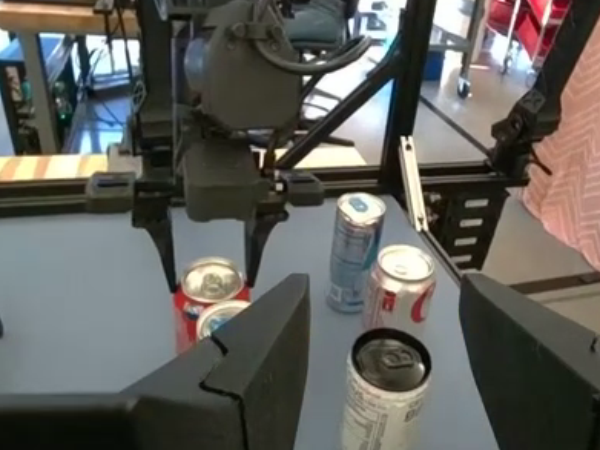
**Cropping away the half of the image with the red-and-white can at (404, 275), which half would be kept, right or left? Answer in JSON.**
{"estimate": "left"}

**Put a dot at the midpoint of the red-and-white can at (404, 275) and the red can at (214, 281): is the red-and-white can at (404, 275) to the dot's left or right? Answer in JSON.**
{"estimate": "right"}

